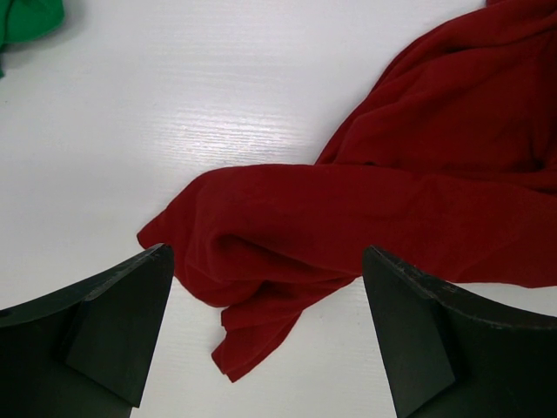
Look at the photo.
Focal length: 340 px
> Estimate the distance from the camera to the point at (117, 116). In cm, please.
27.7 centimeters
> depth from camera for the point at (506, 252)
In cm, please.
25.6 centimeters
> For this image, determine the depth of the point at (531, 184). In cm, please.
25.1 centimeters
